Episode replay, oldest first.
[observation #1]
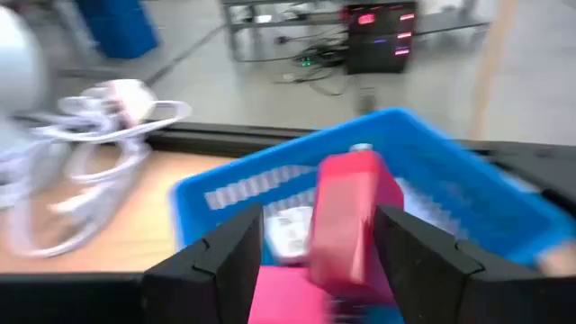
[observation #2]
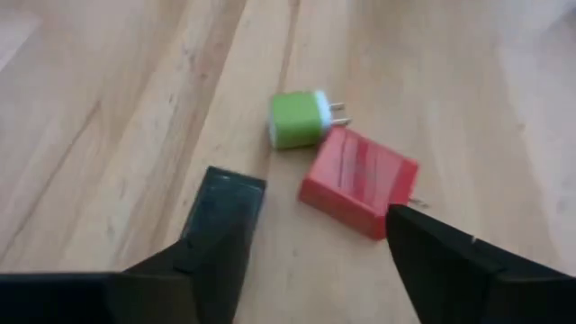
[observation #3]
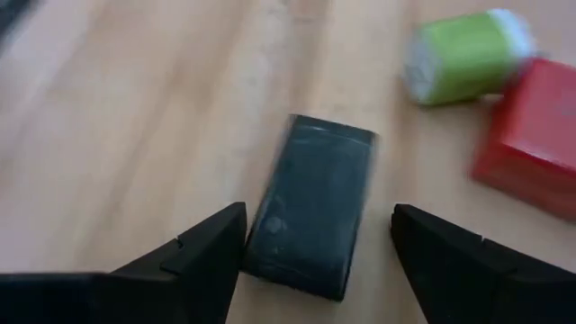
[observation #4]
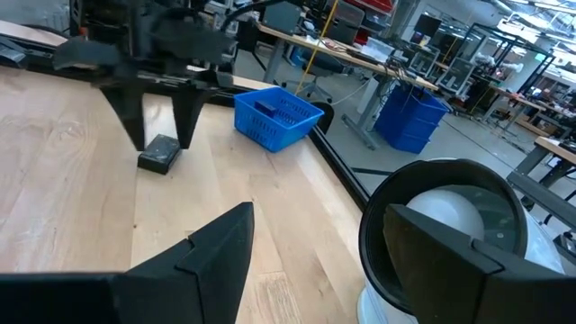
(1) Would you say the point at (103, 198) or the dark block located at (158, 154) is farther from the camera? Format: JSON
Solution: {"estimate": "dark block located at (158, 154)"}
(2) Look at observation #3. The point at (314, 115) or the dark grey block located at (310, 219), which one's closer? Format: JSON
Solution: {"estimate": "dark grey block located at (310, 219)"}
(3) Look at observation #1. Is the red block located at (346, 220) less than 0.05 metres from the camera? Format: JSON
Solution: {"estimate": false}
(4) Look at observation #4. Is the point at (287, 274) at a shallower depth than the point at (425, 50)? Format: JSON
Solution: {"estimate": true}
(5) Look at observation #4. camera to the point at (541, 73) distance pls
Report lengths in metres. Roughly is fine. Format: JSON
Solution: {"estimate_m": 4.3}
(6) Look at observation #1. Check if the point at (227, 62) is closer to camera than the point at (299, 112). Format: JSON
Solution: {"estimate": false}
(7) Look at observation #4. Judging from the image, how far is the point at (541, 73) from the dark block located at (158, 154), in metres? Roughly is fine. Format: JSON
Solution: {"estimate_m": 5.7}
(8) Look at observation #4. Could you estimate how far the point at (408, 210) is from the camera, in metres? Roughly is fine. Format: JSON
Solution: {"estimate_m": 0.1}
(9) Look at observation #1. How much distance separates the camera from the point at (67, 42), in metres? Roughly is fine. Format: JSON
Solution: {"estimate_m": 2.6}
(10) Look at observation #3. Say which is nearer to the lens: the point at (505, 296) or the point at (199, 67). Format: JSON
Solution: {"estimate": "point at (505, 296)"}
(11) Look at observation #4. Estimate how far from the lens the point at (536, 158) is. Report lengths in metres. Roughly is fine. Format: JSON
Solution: {"estimate_m": 2.0}
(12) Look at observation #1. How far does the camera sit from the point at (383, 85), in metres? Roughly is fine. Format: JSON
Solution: {"estimate_m": 2.0}
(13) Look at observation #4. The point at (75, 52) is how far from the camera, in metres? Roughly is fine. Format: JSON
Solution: {"estimate_m": 0.2}
